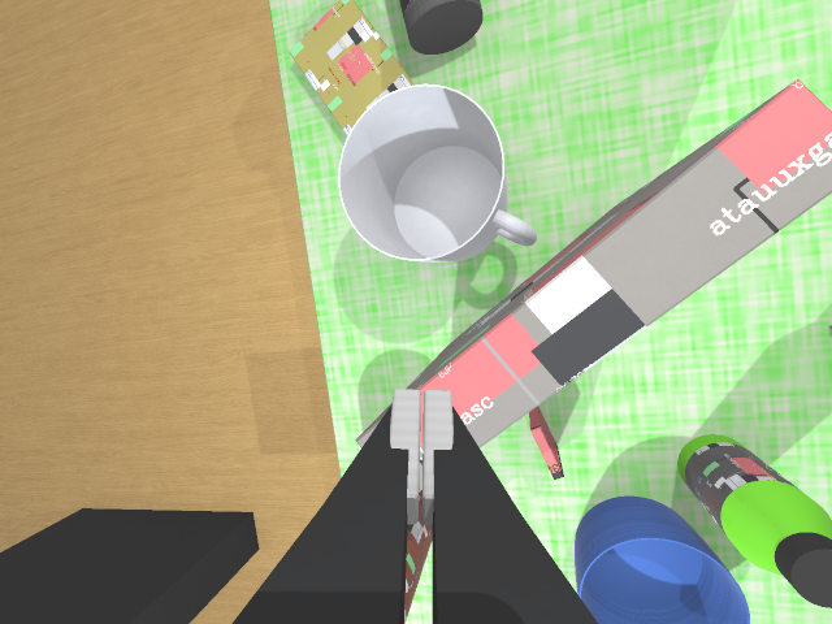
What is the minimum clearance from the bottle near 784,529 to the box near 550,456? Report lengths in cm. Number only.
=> 8.8
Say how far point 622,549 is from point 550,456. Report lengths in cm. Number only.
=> 12.1
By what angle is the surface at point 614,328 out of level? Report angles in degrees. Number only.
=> 0
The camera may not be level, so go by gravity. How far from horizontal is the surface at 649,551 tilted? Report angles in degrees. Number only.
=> 0
